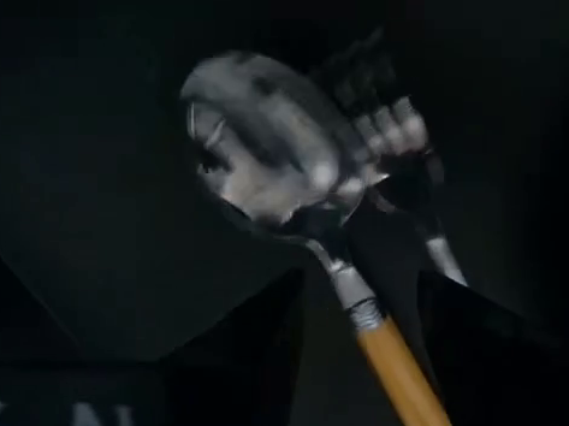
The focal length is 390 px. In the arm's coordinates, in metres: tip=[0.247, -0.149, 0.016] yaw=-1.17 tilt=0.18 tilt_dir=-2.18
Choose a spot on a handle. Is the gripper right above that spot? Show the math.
Handle: at (395, 368)
Going straight down, the gripper lands at: (353, 238)
Offset right in the picture ≈ 0.014 m
Offset up in the picture ≈ -0.045 m
Picture right, in the arm's axes = (cos(yaw), sin(yaw)) = (cos(-1.17), sin(-1.17)) = (0.390, -0.921)
Picture up, in the arm's axes = (-sin(yaw), cos(yaw)) = (0.921, 0.390)
Move = offset right × picture right + offset up × picture up = 0.014 × (0.390, -0.921) + (-0.045) × (0.921, 0.390) = (-0.036, -0.030) m
New position = tip + move = (0.247, -0.149) + (-0.036, -0.030) = (0.211, -0.179) m
Length of the move = √((-0.036)² + (-0.030)²) = 0.047 m
Lined up (within 0.02 m)? 0.047 ≥ 0.02, so no
